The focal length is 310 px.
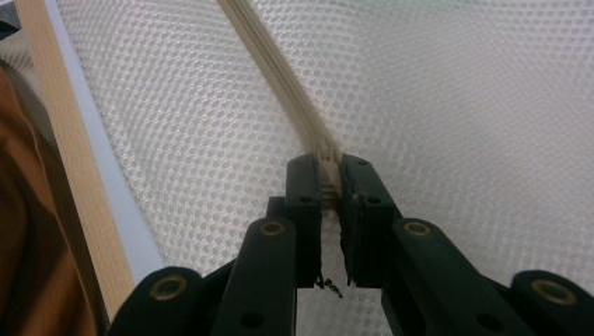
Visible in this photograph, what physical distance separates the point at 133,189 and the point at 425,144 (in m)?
0.119

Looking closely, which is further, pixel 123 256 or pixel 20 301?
pixel 20 301

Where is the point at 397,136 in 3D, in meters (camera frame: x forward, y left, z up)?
(0.122, -0.040, 0.012)

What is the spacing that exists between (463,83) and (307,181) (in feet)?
0.335

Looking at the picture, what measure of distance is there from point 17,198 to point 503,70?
0.289 m

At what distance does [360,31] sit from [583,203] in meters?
0.119

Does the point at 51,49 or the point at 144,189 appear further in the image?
the point at 51,49

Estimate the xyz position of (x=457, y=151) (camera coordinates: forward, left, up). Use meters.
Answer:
(0.125, -0.066, 0.006)

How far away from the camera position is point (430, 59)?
14.3 centimetres

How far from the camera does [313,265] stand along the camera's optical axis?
7.9 centimetres

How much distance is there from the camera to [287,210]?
0.077 m

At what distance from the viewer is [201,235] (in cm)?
10.6

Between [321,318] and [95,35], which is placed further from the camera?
[95,35]

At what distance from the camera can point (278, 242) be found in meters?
0.067

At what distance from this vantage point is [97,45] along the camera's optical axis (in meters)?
0.145

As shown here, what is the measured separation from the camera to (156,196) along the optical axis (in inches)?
4.61

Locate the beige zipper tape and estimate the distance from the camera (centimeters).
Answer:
(327,171), 10.3 centimeters

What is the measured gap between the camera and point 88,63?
0.485 ft
